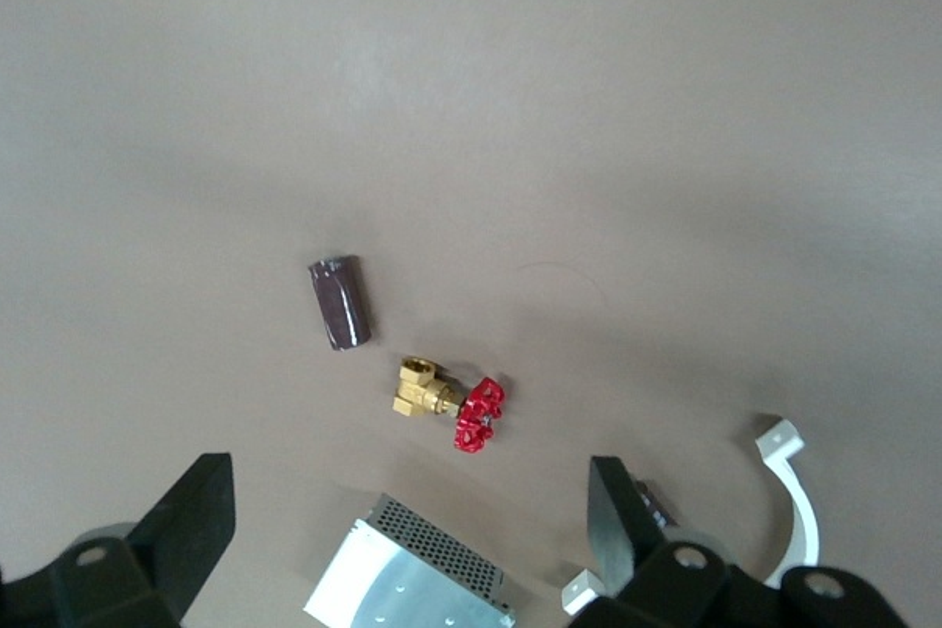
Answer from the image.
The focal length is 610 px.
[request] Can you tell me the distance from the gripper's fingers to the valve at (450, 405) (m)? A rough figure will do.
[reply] Around 0.24 meters
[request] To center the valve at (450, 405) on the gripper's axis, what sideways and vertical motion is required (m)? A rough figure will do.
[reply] 0.01 meters right, then 0.06 meters down
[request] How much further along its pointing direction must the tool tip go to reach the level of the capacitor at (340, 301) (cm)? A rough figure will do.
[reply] Around 25 centimeters
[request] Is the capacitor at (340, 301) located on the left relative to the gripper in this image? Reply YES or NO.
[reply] YES
